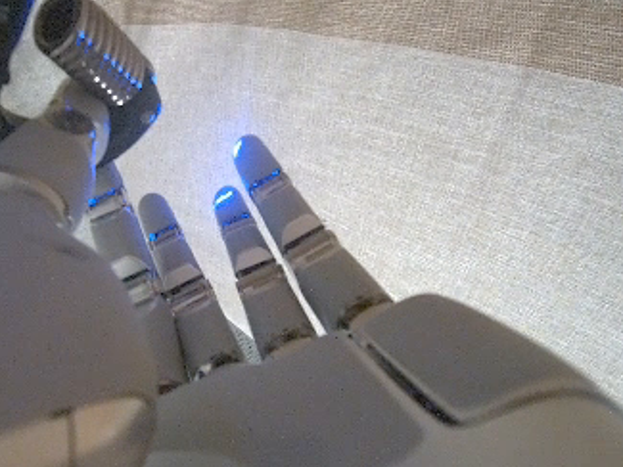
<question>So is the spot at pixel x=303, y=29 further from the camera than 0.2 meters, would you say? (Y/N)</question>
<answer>Y</answer>
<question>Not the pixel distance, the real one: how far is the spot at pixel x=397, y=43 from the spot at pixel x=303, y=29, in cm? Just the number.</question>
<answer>10.3</answer>
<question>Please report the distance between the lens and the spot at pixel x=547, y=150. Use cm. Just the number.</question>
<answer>38.7</answer>
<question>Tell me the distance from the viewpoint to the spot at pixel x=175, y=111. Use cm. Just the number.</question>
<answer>63.8</answer>
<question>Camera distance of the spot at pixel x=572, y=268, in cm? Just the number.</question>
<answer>41.2</answer>
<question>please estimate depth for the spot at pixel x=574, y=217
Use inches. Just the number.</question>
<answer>15.6</answer>
